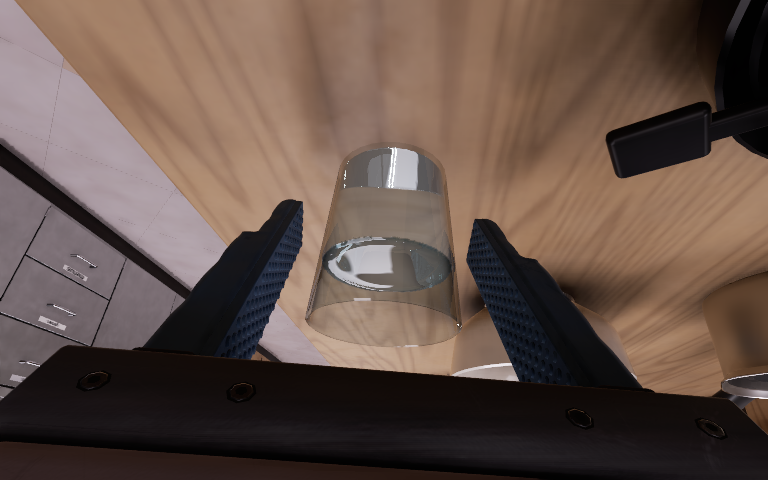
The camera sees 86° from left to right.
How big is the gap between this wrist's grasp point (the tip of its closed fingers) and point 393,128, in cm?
5.1

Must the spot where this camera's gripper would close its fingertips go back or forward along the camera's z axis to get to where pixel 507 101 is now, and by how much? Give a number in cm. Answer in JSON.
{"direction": "back", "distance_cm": 2.9}

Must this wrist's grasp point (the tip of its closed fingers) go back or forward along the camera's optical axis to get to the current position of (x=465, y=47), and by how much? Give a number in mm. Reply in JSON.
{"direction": "back", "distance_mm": 51}

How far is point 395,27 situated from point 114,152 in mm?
1775

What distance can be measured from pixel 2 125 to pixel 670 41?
2007 mm

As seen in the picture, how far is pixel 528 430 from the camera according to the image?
68mm

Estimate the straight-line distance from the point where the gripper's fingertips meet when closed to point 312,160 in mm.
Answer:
57

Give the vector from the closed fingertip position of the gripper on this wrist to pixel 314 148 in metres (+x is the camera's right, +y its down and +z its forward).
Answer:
(-0.038, -0.043, 0.005)

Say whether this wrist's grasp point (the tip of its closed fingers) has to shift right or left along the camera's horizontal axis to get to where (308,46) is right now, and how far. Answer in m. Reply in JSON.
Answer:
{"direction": "left", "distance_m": 0.031}

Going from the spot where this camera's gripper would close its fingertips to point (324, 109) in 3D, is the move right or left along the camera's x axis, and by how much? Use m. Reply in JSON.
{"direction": "left", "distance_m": 0.029}

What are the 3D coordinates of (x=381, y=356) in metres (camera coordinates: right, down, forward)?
(-0.004, 0.171, 0.605)

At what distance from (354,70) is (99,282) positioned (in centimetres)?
226.4

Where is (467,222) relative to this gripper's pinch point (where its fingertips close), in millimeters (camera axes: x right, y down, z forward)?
(53, -7, 59)

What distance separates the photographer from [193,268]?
8.225ft

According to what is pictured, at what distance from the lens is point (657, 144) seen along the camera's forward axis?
0.459 ft

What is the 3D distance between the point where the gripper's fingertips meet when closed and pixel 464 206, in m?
0.066

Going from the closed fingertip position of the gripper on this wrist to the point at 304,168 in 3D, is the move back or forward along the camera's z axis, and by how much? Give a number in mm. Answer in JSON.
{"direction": "forward", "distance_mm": 20}

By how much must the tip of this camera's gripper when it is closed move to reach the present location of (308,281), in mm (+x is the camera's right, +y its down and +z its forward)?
(-69, 41, 162)

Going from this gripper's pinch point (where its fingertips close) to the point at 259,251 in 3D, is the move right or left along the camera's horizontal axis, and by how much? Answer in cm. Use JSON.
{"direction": "left", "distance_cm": 4.5}

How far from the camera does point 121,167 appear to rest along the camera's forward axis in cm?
165.3
